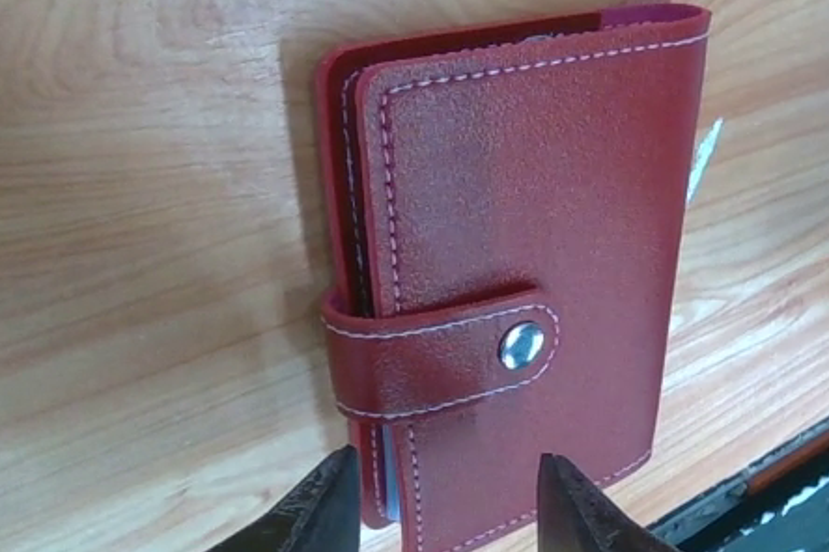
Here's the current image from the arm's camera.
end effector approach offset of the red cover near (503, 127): 3.4 centimeters
